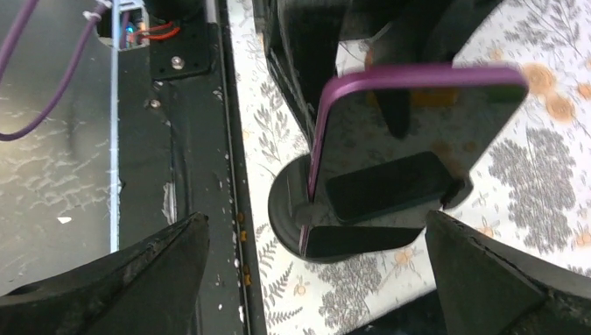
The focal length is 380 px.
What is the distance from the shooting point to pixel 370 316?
35.3cm

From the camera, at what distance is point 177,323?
0.384 ft

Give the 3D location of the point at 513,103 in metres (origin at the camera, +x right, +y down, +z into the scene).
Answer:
(0.074, -0.022, 0.124)

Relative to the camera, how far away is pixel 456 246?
0.367 ft

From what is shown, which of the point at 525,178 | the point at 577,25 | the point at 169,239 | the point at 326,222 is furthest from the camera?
the point at 577,25

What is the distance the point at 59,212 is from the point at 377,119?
0.406 meters

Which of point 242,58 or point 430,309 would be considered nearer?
point 430,309

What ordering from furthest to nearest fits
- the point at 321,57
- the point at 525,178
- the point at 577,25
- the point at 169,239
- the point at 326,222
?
the point at 577,25
the point at 525,178
the point at 326,222
the point at 321,57
the point at 169,239

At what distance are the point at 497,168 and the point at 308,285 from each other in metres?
0.229

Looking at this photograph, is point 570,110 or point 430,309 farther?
point 570,110

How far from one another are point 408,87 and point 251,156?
31.3 cm

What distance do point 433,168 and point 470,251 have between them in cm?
5.8

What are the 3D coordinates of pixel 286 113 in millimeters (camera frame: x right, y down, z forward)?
(-9, -60, 426)

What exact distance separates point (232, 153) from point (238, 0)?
7.99 inches

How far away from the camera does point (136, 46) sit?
1.549 feet

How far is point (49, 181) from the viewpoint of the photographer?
1.397ft

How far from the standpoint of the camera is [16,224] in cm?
41.4

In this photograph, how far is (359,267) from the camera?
367 mm

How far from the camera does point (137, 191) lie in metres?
0.411

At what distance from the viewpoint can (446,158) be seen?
0.148 metres

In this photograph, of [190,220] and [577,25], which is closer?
[190,220]

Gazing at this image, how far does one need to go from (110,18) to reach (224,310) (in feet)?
1.252

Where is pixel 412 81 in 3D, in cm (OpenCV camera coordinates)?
(3.5, -2.5, 11.1)
